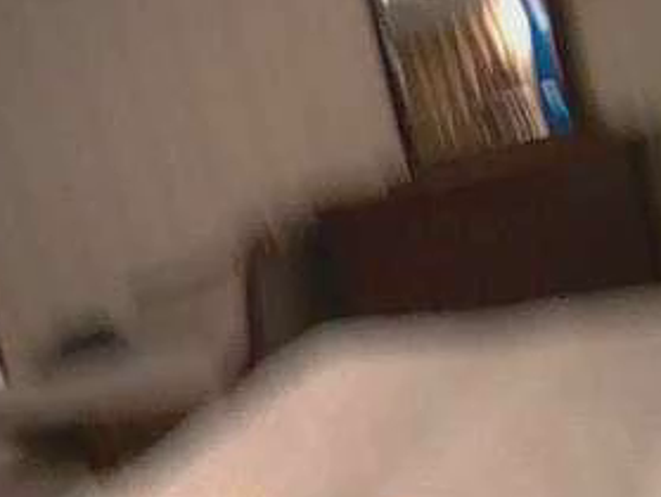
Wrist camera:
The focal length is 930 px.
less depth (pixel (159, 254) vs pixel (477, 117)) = pixel (477, 117)
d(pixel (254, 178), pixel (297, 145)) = 0.24 m
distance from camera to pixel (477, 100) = 3.38 m
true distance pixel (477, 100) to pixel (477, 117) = 0.06 m
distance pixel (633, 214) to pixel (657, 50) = 0.66 m
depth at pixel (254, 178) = 3.81 m
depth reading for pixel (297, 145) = 3.71 m
